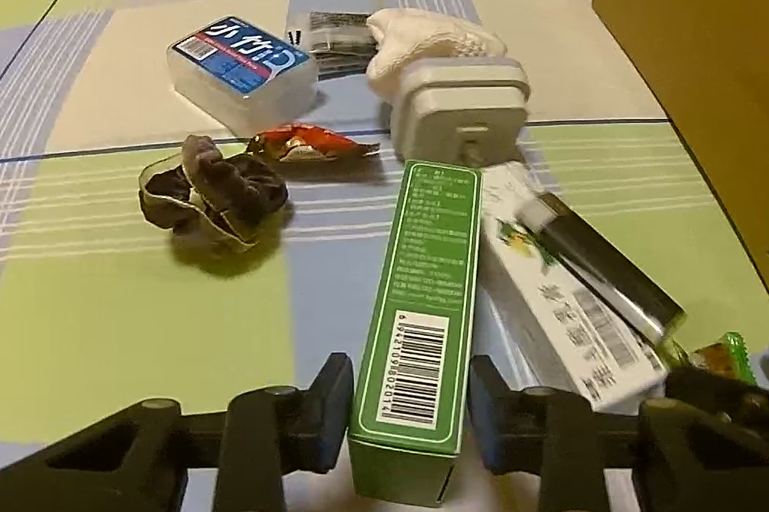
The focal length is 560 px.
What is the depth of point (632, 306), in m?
0.208
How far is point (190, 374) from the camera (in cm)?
20.6
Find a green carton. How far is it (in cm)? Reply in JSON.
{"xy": [408, 412], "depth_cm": 14.3}
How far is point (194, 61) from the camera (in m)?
0.292
